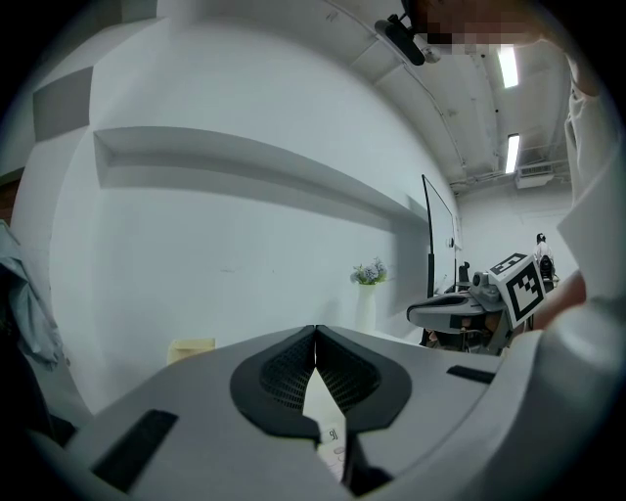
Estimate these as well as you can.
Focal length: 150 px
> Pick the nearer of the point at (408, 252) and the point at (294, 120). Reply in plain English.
The nearer one is the point at (294, 120).
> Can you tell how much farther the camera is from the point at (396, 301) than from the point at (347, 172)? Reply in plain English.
The point at (396, 301) is 44.8 cm farther back.
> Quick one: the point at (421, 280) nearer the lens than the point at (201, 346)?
Nope
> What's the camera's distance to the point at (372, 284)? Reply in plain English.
About 57.0 cm.
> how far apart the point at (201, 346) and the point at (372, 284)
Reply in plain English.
They're about 60.6 cm apart.
